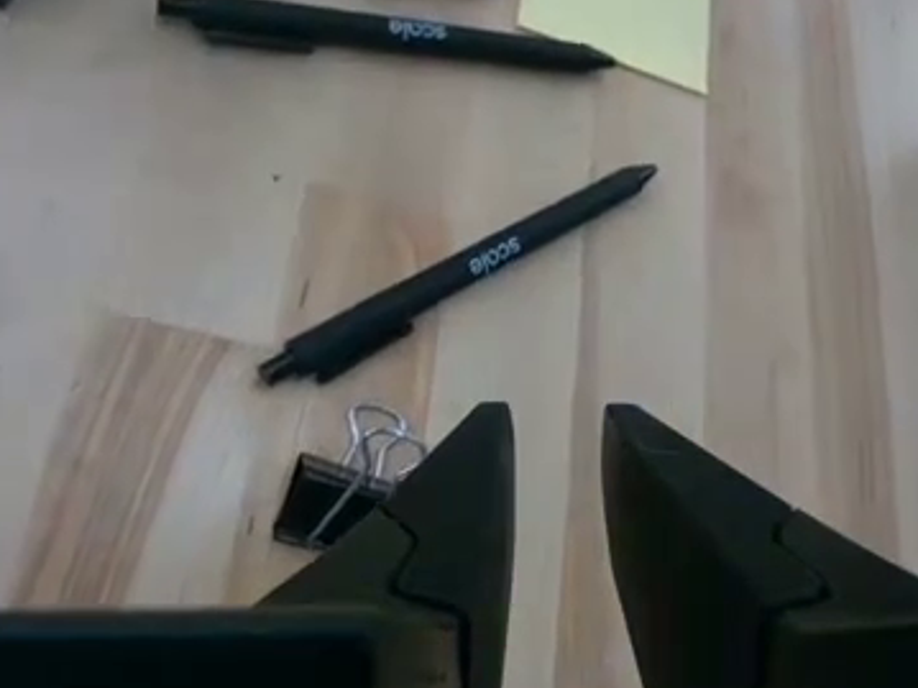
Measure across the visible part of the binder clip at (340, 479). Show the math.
True span ≈ 4.3 cm
Edges: (276, 540), (403, 421)
Apparent span = sqrt((403 - 276)^2 + (540 - 421)^2) = 174 px
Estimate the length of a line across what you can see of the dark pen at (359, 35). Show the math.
True span ≈ 14.0 cm
Edges: (160, 10), (607, 66)
Apparent span = sqrt((607 - 160)^2 + (66 - 10)^2) = 450 px
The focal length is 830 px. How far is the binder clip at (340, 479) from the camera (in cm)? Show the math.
Depth = focal length * true span / apparent span = 830 * 4.3 / 174 = 20.5 cm
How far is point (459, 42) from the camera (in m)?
0.256
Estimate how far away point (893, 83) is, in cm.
34.8
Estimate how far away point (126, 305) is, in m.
0.201
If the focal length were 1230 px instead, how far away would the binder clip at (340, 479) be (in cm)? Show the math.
Depth = focal length * true span / apparent span = 1230 * 4.3 / 174 = 30.4 cm
